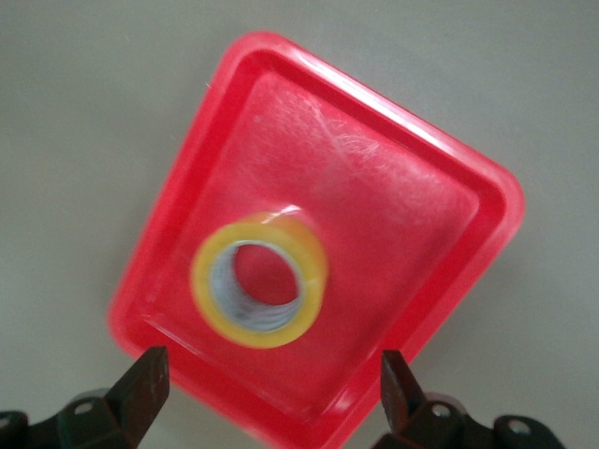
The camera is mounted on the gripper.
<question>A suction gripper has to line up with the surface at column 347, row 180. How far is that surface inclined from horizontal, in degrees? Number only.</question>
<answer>1</answer>
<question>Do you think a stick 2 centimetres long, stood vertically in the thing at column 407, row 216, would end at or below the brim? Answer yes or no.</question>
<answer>Yes</answer>
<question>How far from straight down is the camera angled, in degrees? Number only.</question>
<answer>17</answer>
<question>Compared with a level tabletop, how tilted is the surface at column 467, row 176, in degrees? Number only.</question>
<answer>65</answer>
